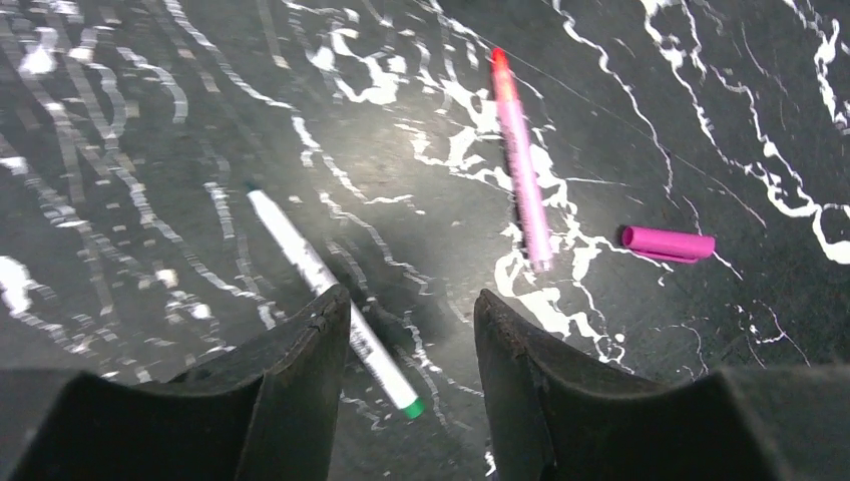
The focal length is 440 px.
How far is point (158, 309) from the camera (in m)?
0.20
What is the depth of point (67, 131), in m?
0.19
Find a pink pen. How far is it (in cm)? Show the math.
Location: (508, 107)
Opposite edges: (497, 48), (543, 270)
Span in the image = √((543 − 497)² + (270 − 48)²) = 227 px
Real span ≈ 10.6 cm
Depth = focal length × real span ÷ span in the image = 440 × 10.6 ÷ 227 = 20.5 cm
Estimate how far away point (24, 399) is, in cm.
3.2
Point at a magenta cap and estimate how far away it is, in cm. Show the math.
Location: (660, 245)
Opposite edges: (621, 239), (712, 251)
Span in the image = √((712 − 621)² + (251 − 239)²) = 92 px
Real span ≈ 4.3 cm
Depth = focal length × real span ÷ span in the image = 440 × 4.3 ÷ 92 = 20.6 cm
